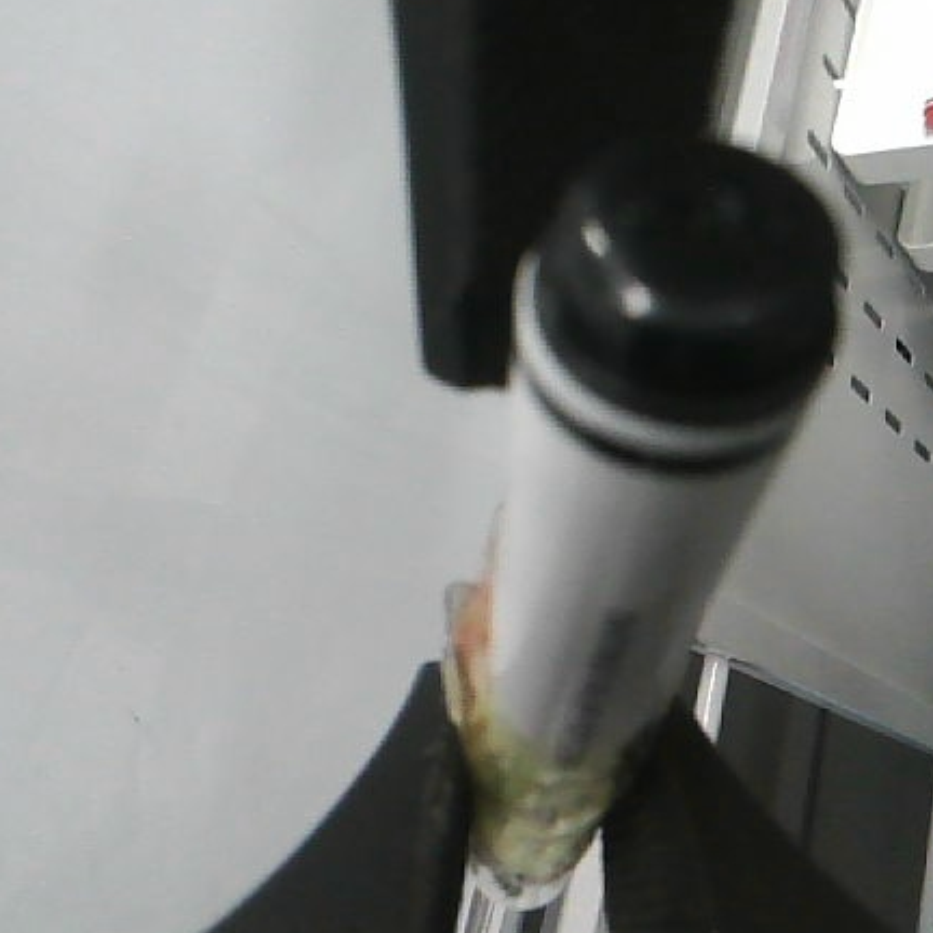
(1) How wide is the black cap seen at (687, 258) where the fingers would close on it (mm)? Answer in JSON.
Solution: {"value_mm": 14}
(2) At what distance from the camera does the black cap seen at (687, 258) appear (mm)? Answer in JSON.
Solution: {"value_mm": 49}
